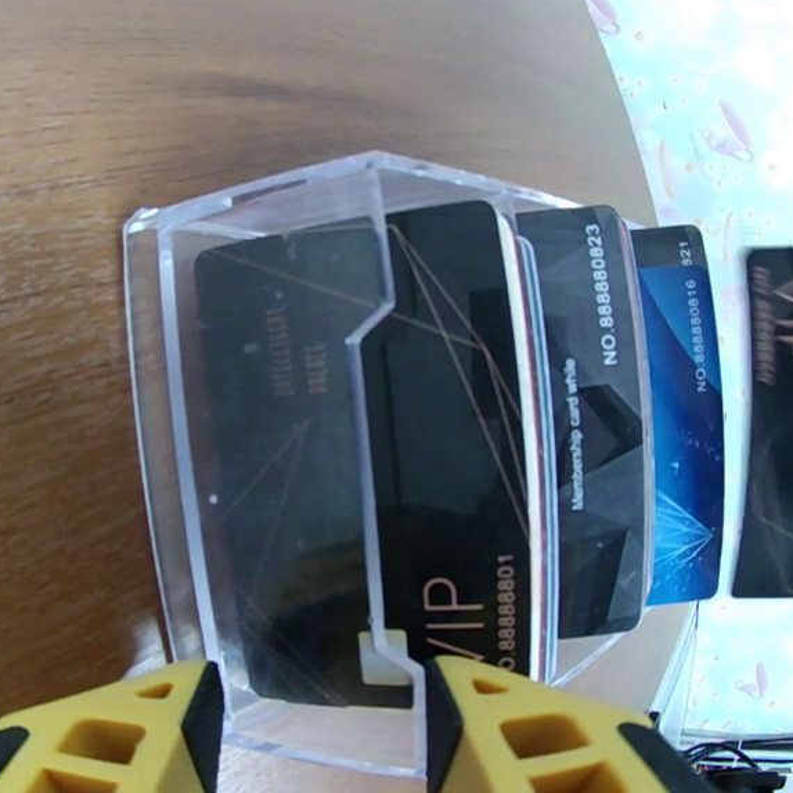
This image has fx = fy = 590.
Prompt: Left or right of the gripper: the dark card at pixel (591, 312)?
Response: right

Prompt: How far to go forward till I'm level with the dark card at pixel (591, 312)? Use centimetres. Roughly is fine.
Response: 3

Prompt: Find how much the dark card at pixel (591, 312) is above or below the end effector axis, per the wrist camera. Use centimetres. Roughly is fine.
Response: up by 5

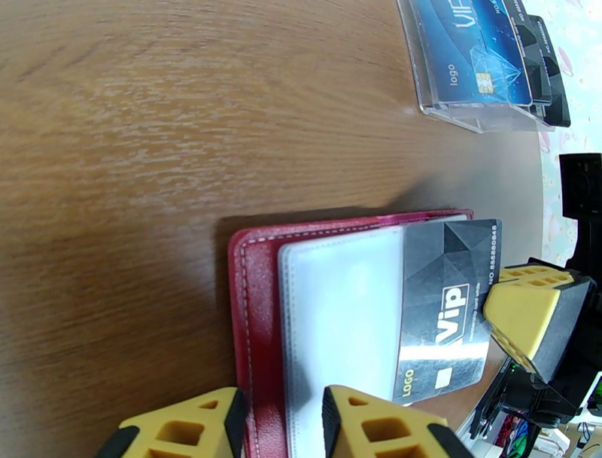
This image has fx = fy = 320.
Prompt: Left or right of the gripper: the red card holder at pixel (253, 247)?
Response: left

Prompt: How far to go forward till I'm level with the red card holder? Use centimetres. Roughly is fine.
Response: 2

Prompt: Find how much the red card holder is above or below the end effector axis, per the wrist camera. Use centimetres. Roughly is fine.
Response: up by 4

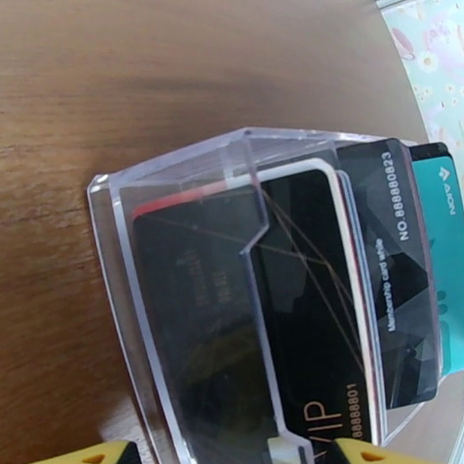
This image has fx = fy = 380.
Prompt: Left or right of the gripper: the teal credit card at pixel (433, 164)?
Response: right

Prompt: How far to go forward till I'm level with the teal credit card? Use centimetres. Roughly is fine.
Response: 7

Prompt: Find how much the teal credit card is above or below the end effector axis, per the wrist camera. Use centimetres. Roughly is fine.
Response: up by 6

